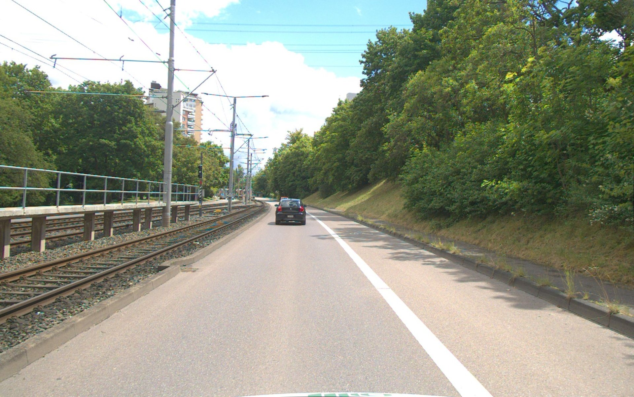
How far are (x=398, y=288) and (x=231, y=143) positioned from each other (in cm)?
4432

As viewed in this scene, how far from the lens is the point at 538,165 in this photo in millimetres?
14160

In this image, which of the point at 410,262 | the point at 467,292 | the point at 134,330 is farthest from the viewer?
the point at 410,262

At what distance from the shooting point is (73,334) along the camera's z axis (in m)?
5.62

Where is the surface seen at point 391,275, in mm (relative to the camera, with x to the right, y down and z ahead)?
(1391, 1536, 10730)

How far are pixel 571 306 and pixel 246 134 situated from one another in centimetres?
4656

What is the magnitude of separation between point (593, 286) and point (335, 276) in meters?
4.59

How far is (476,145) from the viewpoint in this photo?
2196 centimetres

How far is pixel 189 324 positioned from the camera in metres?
6.35

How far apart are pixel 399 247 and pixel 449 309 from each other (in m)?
9.58

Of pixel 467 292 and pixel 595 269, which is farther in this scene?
pixel 595 269

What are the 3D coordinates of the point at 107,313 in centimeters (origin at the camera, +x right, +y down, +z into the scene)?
(-268, 140, 666)

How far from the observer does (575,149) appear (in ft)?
42.1

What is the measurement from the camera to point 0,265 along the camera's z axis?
1126 centimetres

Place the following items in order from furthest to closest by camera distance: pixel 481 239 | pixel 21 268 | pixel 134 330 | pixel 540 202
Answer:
pixel 481 239
pixel 540 202
pixel 21 268
pixel 134 330

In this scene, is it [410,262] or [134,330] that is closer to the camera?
[134,330]

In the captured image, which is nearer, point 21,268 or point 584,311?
point 584,311

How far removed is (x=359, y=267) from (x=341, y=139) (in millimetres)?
67437

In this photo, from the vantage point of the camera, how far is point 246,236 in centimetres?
2065

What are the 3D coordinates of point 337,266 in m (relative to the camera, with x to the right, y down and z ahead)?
(0.34, 1.54, 12.02)

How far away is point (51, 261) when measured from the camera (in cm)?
1211

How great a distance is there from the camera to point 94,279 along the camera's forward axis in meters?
9.29

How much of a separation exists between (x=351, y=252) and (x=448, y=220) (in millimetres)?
7092
